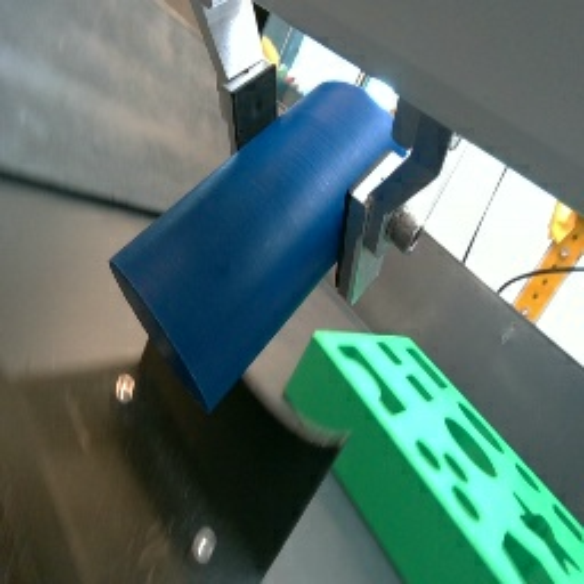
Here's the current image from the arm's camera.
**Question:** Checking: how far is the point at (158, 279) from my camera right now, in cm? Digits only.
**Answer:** 9.9

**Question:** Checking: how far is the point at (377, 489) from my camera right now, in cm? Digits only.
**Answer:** 24.6

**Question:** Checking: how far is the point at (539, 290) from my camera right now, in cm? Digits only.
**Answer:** 52.6

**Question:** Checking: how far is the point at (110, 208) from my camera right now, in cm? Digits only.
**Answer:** 34.5

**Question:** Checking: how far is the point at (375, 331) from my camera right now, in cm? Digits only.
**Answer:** 57.2

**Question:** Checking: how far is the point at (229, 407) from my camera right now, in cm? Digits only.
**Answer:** 18.2

